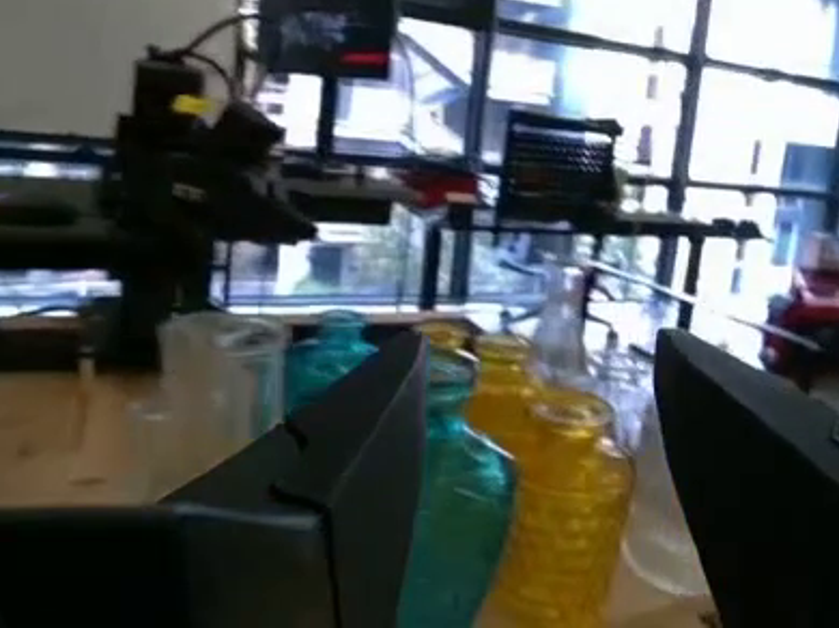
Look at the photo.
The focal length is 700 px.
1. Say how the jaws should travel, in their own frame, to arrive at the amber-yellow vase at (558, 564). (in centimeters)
2.6 centimeters to the right, 19.4 centimeters down and 14.9 centimeters forward
